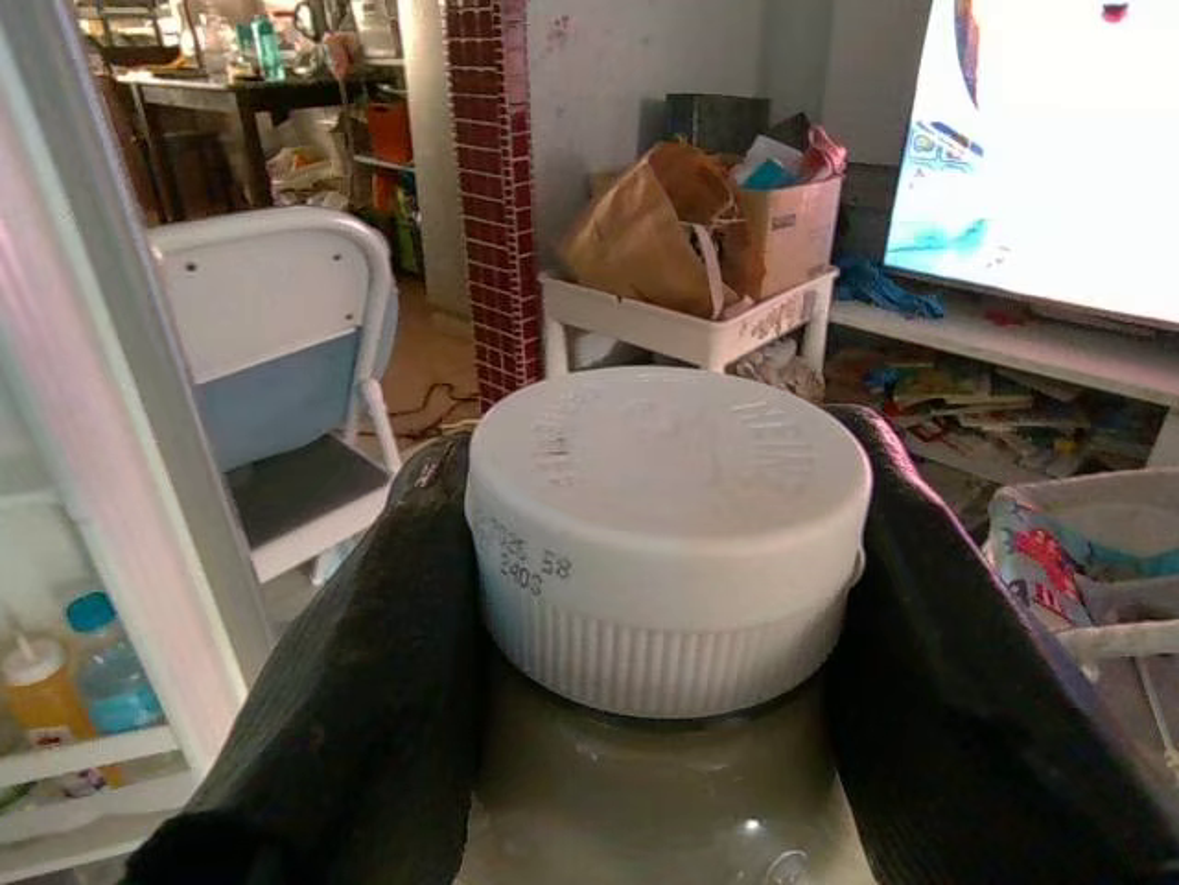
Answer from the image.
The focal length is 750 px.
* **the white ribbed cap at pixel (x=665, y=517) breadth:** 3.4 cm.
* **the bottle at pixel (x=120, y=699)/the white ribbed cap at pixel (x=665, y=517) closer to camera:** The white ribbed cap.
